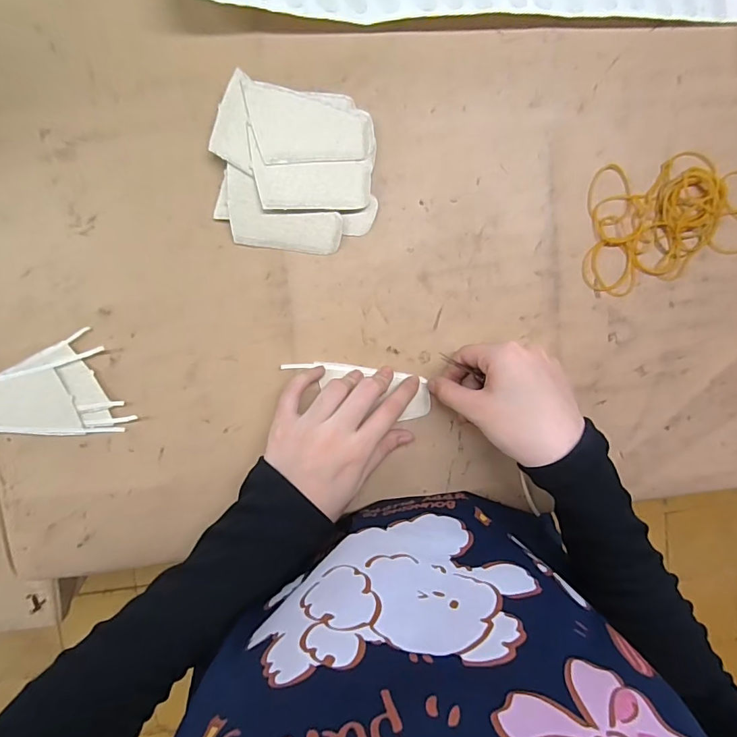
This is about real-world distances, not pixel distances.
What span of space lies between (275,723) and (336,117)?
357 mm

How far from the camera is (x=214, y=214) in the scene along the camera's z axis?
0.345 m

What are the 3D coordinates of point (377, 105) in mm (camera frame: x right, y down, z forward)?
(7, -202, 345)

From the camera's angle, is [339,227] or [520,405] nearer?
[520,405]

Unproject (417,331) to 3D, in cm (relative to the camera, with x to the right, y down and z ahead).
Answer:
(4.0, -3.1, 36.9)

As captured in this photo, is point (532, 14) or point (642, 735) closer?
point (642, 735)

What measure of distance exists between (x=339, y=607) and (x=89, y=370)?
25.4 centimetres

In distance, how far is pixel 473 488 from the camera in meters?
0.386

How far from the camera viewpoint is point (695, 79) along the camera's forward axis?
1.158 ft

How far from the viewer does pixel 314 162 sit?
330mm

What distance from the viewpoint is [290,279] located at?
1.167 ft

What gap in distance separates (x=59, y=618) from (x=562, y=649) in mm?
416

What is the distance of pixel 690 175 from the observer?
35.5 centimetres

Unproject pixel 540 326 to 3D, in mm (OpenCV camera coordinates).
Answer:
(141, -35, 370)

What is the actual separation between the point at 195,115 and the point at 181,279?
121 millimetres

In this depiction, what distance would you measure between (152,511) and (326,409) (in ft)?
0.561

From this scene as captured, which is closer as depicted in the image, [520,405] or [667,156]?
[520,405]

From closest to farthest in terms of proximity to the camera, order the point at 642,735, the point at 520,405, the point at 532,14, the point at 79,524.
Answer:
the point at 642,735 < the point at 520,405 < the point at 532,14 < the point at 79,524

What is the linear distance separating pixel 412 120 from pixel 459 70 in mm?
53

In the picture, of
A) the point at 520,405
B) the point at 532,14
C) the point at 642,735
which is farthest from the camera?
the point at 532,14

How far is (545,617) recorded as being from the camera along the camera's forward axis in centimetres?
24.5

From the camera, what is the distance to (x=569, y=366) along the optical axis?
0.375 meters

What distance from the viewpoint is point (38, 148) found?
33.1 centimetres
